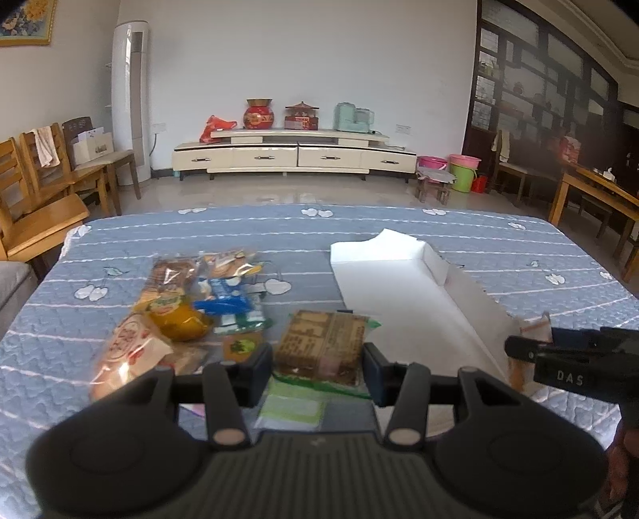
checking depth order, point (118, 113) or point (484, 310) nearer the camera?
point (484, 310)

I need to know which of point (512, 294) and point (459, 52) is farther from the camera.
point (459, 52)

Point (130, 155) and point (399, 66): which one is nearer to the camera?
point (130, 155)

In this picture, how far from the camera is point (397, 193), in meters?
2.44

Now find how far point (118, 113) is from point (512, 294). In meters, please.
2.87

